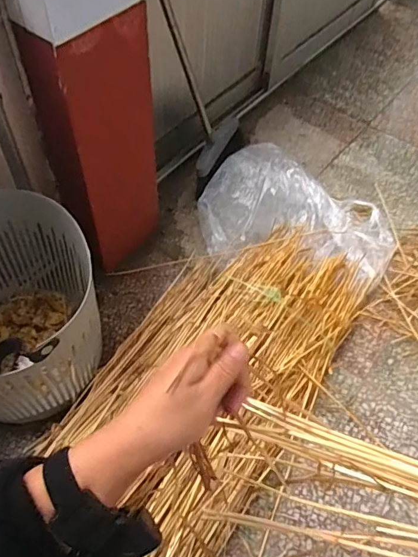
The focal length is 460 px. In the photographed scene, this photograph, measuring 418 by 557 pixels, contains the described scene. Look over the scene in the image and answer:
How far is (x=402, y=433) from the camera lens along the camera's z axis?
901 millimetres

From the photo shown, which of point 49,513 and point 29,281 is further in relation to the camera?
point 29,281

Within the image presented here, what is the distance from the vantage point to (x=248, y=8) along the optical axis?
139.6cm

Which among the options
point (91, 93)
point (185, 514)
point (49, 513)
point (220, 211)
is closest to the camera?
point (49, 513)

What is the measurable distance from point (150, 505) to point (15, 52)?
762mm

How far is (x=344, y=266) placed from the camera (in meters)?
1.134

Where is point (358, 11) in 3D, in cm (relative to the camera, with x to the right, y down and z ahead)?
(59.7, -104.2, 198.8)

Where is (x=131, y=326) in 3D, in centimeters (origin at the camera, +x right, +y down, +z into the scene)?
(-17.3, 11.6, 103.1)

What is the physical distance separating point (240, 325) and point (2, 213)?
499 millimetres

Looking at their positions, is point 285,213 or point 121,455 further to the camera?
point 285,213

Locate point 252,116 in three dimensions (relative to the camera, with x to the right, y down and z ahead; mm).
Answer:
(141, -507, 1580)

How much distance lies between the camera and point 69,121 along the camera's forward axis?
82.2 centimetres

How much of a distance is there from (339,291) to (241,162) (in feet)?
1.525

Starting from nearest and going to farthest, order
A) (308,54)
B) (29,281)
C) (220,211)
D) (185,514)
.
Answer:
(185,514) < (29,281) < (220,211) < (308,54)

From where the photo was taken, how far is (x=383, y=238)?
1.222 metres

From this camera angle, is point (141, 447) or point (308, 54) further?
point (308, 54)

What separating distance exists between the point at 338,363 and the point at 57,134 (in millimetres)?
726

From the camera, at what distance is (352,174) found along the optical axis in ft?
4.606

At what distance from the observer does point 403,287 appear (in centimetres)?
112.3

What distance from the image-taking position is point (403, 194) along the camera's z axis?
1357mm

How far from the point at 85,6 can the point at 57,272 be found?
49.1 centimetres

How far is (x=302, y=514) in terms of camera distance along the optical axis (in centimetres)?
79.2

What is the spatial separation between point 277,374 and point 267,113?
3.260 ft
